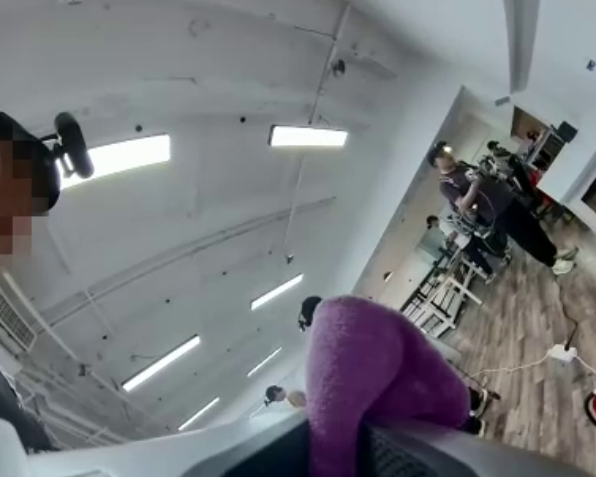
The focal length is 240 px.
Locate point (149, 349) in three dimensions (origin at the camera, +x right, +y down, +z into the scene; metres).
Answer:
(-2.491, 1.672, 3.407)

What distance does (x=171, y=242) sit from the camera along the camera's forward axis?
275.1 centimetres

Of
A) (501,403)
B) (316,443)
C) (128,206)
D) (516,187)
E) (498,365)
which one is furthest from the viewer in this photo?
(516,187)

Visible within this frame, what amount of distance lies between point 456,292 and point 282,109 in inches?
178.19

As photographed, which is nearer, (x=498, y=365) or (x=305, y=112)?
(x=498, y=365)

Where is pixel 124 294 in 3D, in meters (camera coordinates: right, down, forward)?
(-2.183, 0.590, 2.682)

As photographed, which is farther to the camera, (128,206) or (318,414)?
(128,206)

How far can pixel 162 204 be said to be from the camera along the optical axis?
2.445 metres

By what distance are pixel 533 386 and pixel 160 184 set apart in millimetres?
3435

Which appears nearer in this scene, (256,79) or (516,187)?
(256,79)

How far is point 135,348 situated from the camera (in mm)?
3170

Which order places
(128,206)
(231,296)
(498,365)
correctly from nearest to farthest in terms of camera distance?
(498,365) → (128,206) → (231,296)

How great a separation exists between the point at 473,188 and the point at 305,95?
85.79 inches

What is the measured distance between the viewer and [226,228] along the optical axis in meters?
3.293

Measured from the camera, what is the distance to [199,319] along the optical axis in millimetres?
4083

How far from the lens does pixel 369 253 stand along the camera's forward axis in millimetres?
4585

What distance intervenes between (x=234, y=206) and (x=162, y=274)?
1.295m

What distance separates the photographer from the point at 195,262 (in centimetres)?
336.7

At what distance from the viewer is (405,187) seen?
12.259ft

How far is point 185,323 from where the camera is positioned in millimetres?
3839

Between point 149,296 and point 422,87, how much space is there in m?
4.781

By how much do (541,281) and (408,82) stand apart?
325.0cm

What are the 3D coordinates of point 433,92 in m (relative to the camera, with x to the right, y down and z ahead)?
(1.830, -2.209, 2.990)
